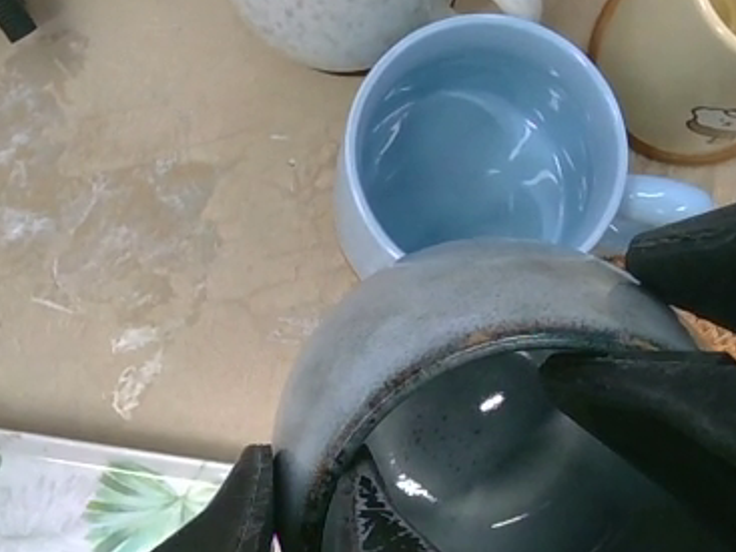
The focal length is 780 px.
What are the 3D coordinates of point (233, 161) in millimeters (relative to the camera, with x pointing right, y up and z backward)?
(-59, 50, -348)

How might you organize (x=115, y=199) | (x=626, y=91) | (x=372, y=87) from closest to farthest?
(x=372, y=87)
(x=626, y=91)
(x=115, y=199)

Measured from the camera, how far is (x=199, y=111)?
350 mm

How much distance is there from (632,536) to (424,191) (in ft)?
0.66

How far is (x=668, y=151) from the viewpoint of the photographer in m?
0.34

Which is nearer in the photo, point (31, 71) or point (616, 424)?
point (616, 424)

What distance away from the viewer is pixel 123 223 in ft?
1.13

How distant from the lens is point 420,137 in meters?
0.33

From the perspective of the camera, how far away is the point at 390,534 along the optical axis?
10.0 centimetres

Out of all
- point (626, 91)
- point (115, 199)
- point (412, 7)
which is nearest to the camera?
point (412, 7)

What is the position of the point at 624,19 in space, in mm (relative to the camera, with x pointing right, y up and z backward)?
(98, 97, -307)

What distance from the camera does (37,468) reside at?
32.8 centimetres

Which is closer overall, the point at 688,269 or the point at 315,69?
the point at 688,269

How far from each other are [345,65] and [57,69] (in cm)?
13.6

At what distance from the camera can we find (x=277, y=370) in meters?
0.34

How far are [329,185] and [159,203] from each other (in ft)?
0.25

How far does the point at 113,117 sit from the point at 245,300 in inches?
3.95

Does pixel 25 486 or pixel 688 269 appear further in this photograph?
pixel 25 486

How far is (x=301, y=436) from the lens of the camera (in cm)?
12.8

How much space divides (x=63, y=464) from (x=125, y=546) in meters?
0.04

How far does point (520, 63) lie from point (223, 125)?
0.444ft

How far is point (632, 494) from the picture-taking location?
15.8 centimetres

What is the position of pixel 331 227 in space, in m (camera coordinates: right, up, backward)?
(-0.016, 0.021, -0.345)
